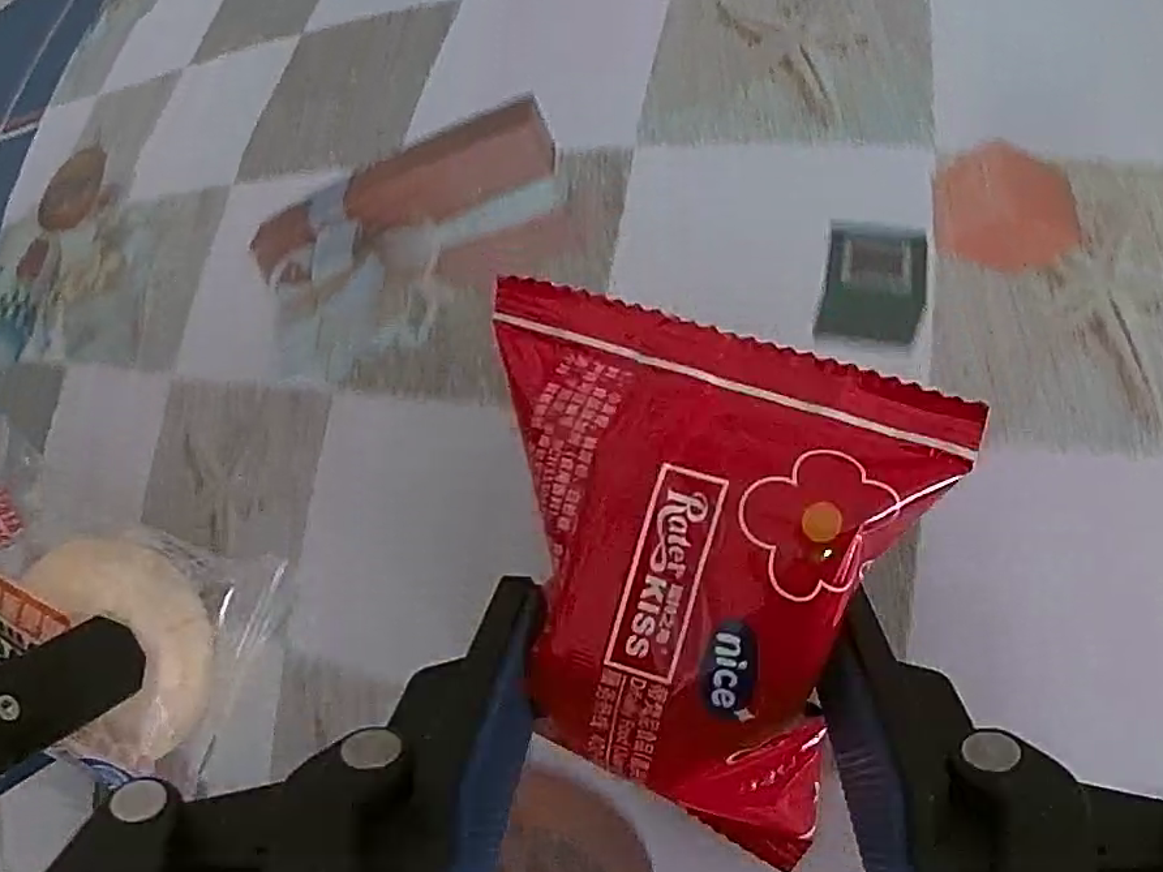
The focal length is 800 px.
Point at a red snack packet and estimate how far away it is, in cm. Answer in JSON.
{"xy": [722, 525], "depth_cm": 10.0}
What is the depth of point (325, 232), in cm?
19.6
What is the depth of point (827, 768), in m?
0.13
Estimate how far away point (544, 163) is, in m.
0.18
